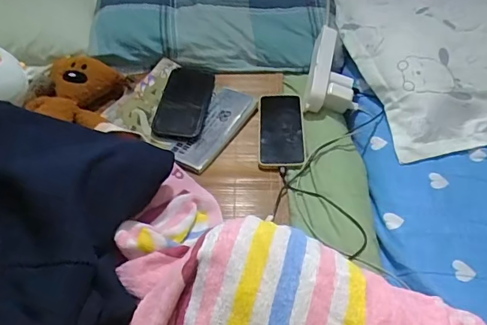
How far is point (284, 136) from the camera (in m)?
0.79
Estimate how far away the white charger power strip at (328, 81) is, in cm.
82.3
